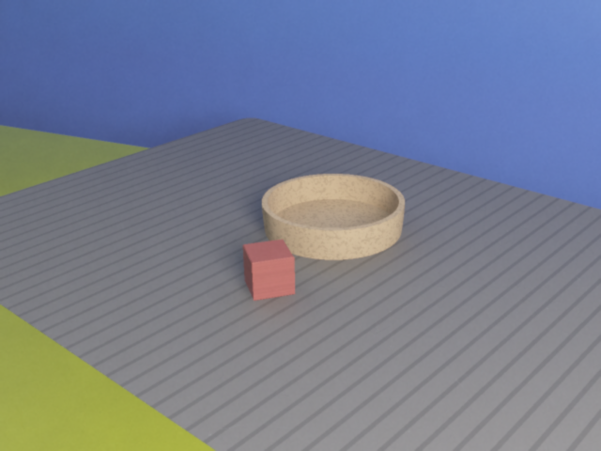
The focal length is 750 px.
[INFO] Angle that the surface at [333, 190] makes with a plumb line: 4°
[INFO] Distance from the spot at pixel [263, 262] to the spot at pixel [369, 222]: 140 millimeters
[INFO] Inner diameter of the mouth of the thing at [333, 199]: 104 millimeters
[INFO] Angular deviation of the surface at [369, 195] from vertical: 4°
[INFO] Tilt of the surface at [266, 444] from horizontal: 0°
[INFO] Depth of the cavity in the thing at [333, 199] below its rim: 21 millimeters
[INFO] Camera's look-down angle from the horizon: 25°
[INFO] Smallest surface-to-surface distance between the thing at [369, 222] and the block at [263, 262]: 29 millimeters
